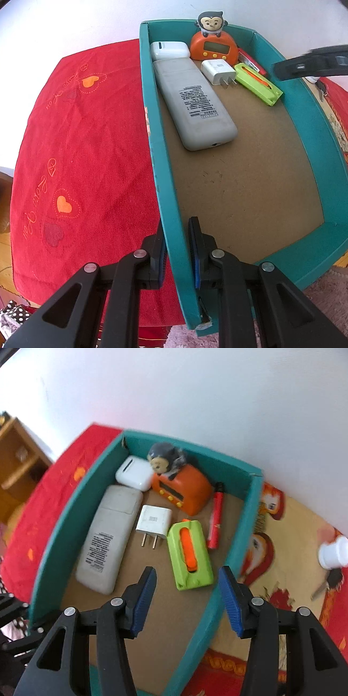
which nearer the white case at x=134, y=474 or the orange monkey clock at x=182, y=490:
orange monkey clock
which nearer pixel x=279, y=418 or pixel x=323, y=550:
pixel x=279, y=418
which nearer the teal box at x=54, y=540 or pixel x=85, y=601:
teal box at x=54, y=540
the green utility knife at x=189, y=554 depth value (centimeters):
17
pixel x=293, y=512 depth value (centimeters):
19
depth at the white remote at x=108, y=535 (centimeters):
18
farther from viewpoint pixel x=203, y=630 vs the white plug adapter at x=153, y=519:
white plug adapter at x=153, y=519
